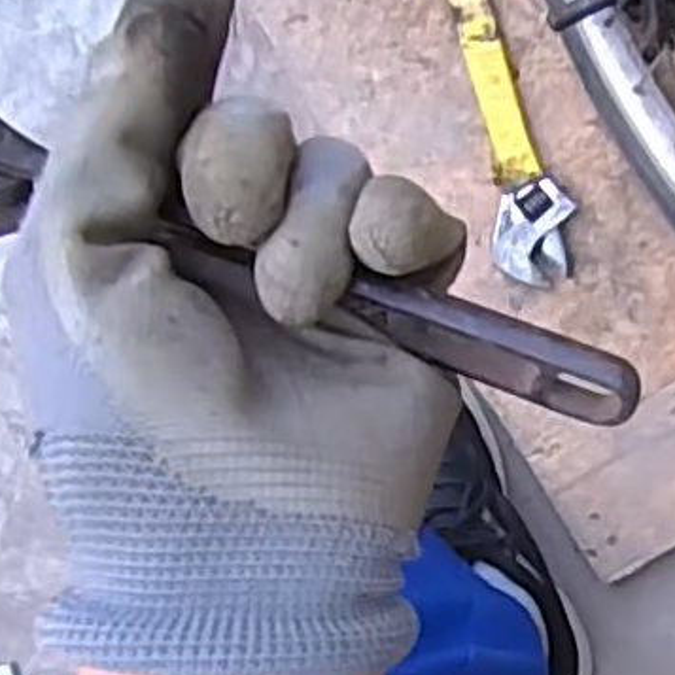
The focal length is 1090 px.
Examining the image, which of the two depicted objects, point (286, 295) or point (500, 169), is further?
point (500, 169)

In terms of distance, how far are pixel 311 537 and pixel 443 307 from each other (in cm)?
5.9

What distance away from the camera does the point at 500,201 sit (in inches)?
27.71

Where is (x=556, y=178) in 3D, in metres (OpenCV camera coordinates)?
(0.144, -0.105, 0.701)

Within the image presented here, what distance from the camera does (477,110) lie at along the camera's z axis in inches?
28.12

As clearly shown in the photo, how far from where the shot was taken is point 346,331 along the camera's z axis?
0.244 metres

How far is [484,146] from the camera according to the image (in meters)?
0.712

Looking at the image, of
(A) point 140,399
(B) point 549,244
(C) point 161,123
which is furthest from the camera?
(B) point 549,244

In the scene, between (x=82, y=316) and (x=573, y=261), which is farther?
(x=573, y=261)

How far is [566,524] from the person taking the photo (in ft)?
2.318

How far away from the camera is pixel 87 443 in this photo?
209 mm

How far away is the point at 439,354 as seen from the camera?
25.0 centimetres

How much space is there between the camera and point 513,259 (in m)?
0.701

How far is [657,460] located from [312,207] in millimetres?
515

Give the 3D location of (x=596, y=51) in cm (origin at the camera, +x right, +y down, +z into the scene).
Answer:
(15.7, -17.4, 64.4)

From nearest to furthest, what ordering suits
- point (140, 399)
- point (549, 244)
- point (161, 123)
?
point (140, 399) < point (161, 123) < point (549, 244)

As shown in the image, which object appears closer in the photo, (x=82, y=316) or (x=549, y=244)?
(x=82, y=316)

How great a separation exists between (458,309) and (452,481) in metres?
0.436

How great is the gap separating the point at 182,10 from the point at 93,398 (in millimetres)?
91

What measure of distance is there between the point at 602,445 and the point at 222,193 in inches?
20.70

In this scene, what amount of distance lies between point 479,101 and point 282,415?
528mm

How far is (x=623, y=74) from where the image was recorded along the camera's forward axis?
25.24 inches

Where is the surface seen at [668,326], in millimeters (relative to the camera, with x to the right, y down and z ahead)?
(214, -7, 683)
